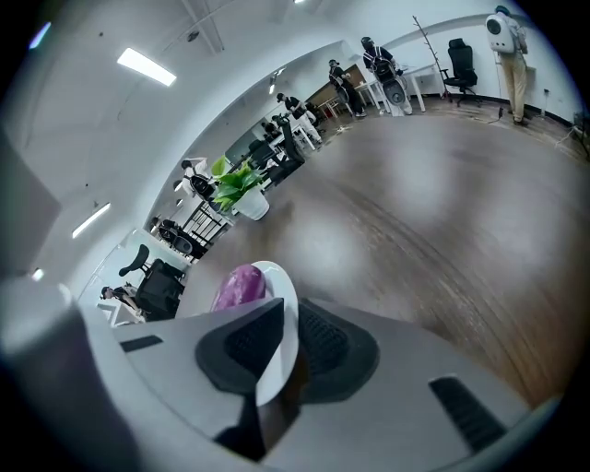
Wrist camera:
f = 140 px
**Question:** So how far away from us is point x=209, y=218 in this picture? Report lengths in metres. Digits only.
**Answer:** 3.793

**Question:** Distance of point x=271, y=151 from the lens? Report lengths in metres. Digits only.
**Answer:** 2.688

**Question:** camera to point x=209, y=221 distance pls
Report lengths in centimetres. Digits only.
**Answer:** 389.5

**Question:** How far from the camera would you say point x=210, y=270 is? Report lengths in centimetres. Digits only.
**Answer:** 48.8

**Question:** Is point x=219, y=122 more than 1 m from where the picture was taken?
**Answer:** Yes.

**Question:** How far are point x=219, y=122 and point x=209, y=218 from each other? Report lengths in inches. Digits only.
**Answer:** 114.7

